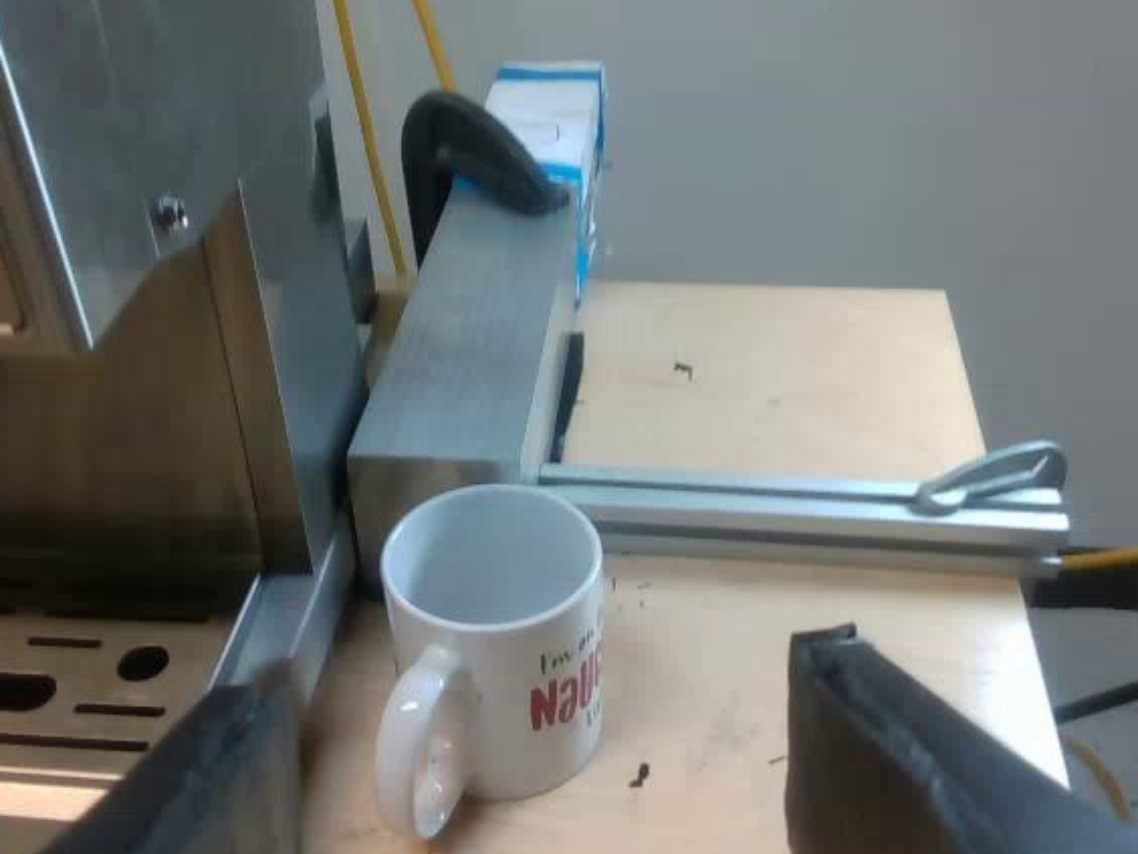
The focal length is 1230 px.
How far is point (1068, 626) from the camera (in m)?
1.549
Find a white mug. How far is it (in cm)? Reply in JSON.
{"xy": [501, 663], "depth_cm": 42.7}
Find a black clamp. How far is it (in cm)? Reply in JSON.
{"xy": [473, 158], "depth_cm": 71.6}
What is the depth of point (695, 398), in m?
0.681
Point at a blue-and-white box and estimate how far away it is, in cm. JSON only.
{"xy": [555, 114], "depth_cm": 80.2}
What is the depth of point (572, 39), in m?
1.252
